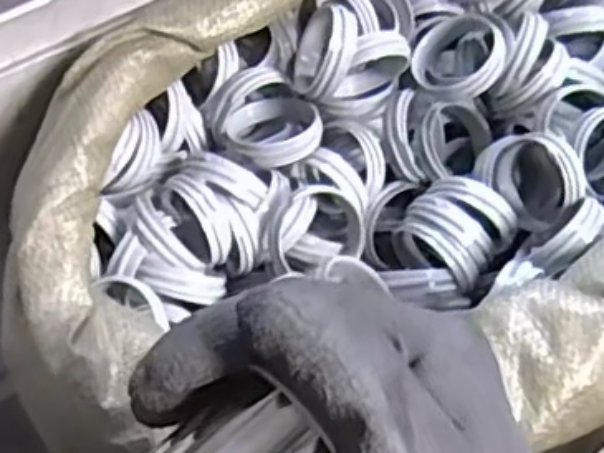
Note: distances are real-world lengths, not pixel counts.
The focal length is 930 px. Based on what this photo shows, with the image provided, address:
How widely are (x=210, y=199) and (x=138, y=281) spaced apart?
6.6 cm

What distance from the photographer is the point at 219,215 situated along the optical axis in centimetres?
54.1

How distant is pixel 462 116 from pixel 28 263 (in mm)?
304

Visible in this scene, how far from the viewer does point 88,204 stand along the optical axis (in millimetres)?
493

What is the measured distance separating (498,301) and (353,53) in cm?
17.6

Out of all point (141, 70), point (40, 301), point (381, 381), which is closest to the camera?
point (381, 381)

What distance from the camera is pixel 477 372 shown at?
11.02 inches

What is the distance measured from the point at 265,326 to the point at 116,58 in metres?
0.299

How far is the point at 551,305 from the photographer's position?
1.562 ft

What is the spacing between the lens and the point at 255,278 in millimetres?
564

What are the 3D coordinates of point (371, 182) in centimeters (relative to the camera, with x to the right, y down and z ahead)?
(4.2, -2.7, 57.4)

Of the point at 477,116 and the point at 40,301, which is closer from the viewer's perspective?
the point at 40,301

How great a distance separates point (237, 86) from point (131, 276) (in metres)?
0.138

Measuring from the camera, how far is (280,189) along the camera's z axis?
0.555 m

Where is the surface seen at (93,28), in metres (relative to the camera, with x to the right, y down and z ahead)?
(-0.124, -0.117, 0.546)

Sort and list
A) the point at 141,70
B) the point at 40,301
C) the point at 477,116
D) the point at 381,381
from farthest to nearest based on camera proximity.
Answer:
the point at 477,116 > the point at 141,70 > the point at 40,301 > the point at 381,381

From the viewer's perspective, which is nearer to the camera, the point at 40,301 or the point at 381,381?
the point at 381,381

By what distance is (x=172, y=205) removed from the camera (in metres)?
0.562

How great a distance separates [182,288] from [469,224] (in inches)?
6.98

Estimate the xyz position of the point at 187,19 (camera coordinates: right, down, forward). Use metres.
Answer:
(-0.067, -0.122, 0.542)

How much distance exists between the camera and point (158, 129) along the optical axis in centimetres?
56.4

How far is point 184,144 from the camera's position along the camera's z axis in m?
0.574
